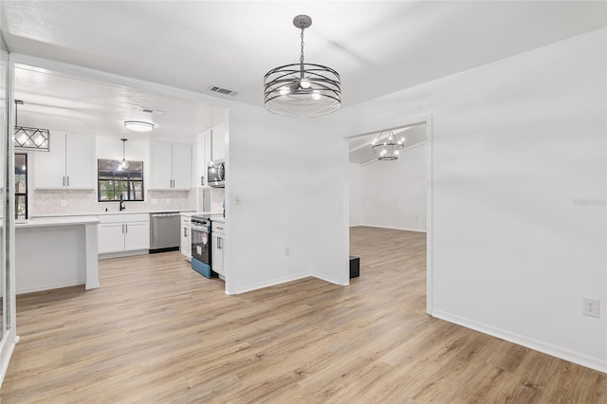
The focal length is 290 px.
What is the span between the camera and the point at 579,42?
225 cm

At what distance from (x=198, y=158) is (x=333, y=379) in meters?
4.98

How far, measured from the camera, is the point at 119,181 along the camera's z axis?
651cm

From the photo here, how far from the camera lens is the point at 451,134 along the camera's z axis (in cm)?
297

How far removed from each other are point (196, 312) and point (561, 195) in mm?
3604

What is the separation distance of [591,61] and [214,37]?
2899 millimetres

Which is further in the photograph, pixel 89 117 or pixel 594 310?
pixel 89 117

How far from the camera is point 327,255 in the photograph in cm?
436

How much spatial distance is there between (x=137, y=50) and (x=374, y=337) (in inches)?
131

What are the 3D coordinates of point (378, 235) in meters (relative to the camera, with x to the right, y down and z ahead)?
(2.36, 1.05, 9.07)

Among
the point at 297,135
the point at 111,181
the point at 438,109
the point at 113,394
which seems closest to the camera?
the point at 113,394

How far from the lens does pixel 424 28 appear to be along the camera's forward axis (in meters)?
2.17

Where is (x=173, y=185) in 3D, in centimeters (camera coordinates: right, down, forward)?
(-304, -39, 677)

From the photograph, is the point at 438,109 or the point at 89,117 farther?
the point at 89,117

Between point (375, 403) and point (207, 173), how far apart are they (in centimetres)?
448

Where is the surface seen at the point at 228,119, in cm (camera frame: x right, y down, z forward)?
(-99, -109, 380)

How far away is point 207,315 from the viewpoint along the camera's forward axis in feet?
10.3

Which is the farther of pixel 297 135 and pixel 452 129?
pixel 297 135

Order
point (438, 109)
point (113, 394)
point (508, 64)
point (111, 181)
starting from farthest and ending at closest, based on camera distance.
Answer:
point (111, 181) > point (438, 109) > point (508, 64) > point (113, 394)

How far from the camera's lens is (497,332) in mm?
2678

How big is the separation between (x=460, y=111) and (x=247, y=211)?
276cm

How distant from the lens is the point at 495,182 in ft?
8.77

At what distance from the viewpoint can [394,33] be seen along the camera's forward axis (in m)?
2.23
